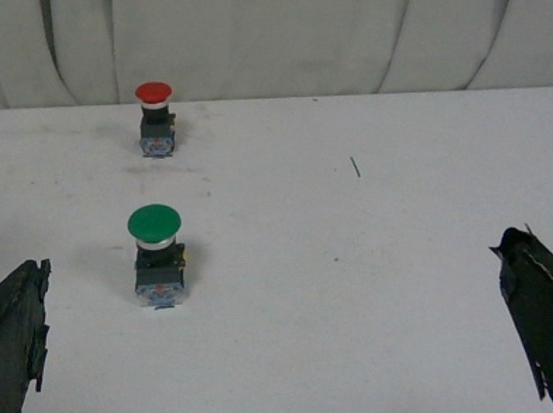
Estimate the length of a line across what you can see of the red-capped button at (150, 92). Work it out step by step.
Actual size ≈ 3.6 cm
Opposite edges: (135, 92), (170, 92)
Size in the image = 170 − 135 = 35 px
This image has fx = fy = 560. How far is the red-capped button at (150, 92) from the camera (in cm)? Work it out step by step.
Depth = focal length × actual size ÷ size in the image = 560 × 3.6 ÷ 35 = 57.6 cm
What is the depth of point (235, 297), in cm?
43.6
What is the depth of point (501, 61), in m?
0.690
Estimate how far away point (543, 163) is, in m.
0.580
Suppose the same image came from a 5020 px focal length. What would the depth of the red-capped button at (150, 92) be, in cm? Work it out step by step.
Depth = focal length × actual size ÷ size in the image = 5020 × 3.6 ÷ 35 = 516.3 cm
